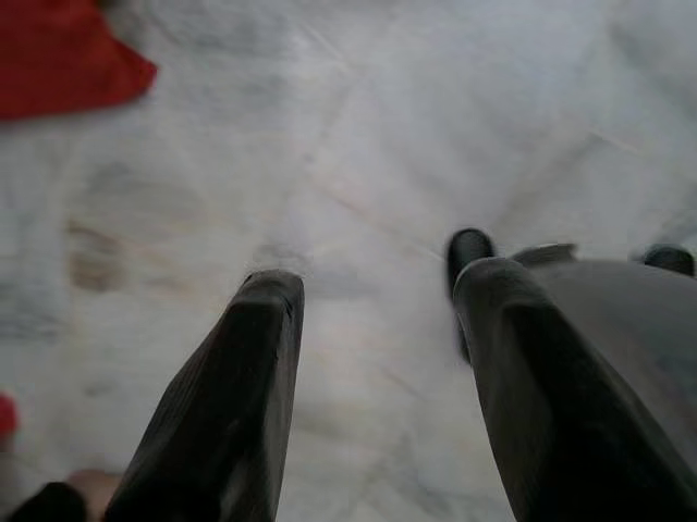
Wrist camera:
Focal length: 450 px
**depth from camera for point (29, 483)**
It's about 33.0 inches away.

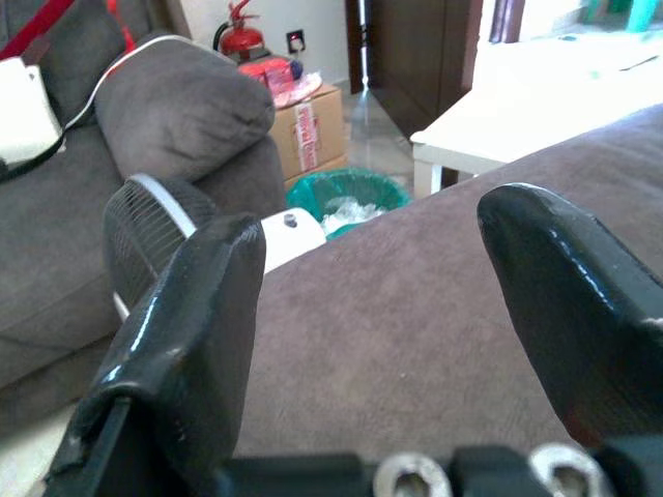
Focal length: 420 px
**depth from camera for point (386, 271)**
It's about 11.5 inches away.

